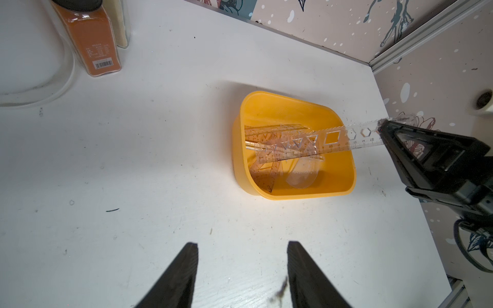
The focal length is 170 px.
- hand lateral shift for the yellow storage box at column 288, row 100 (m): right 0.080
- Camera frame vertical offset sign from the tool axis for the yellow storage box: up
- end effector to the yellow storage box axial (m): 0.255
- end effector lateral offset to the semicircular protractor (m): right 0.120
